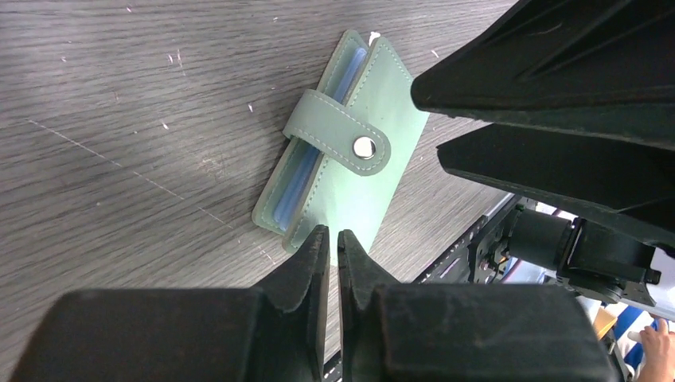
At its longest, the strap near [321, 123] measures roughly 2 in.
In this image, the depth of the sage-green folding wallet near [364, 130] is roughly 6 in.
